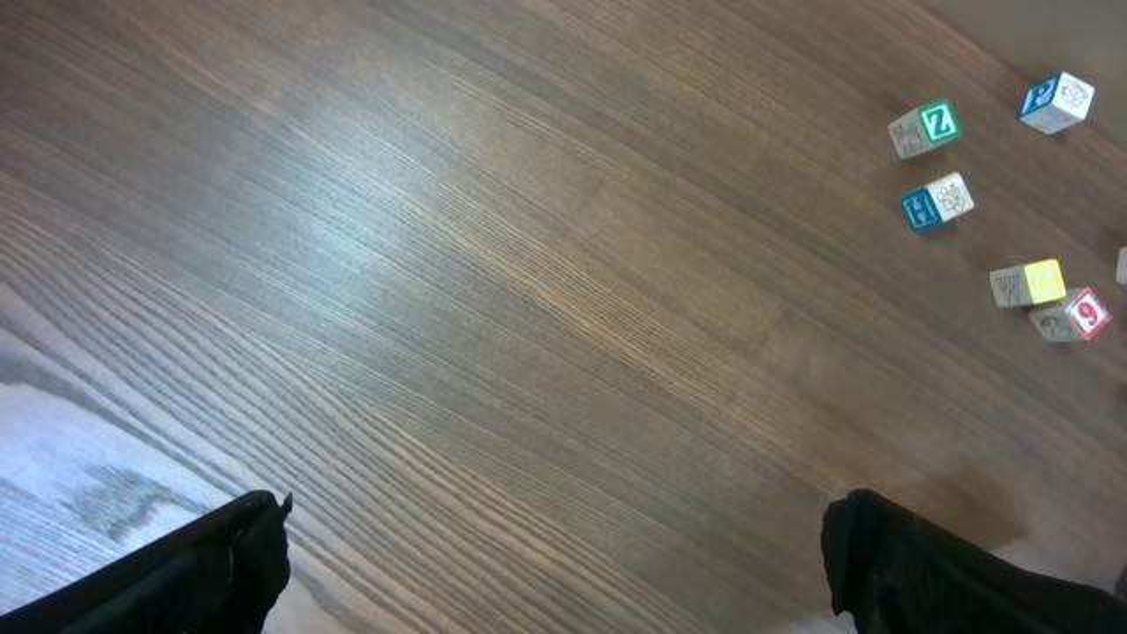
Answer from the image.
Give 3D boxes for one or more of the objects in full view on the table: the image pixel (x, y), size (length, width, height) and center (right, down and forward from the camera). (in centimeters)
wooden alphabet block: [948, 198], [3.5, 3.0, 3.1], [28.4, -8.6, 43.6] cm
wooden alphabet block: [1039, 282], [3.1, 3.0, 3.2], [35.8, -2.4, 43.8] cm
wooden alphabet block: [932, 125], [3.2, 3.2, 3.2], [27.9, -14.4, 44.1] cm

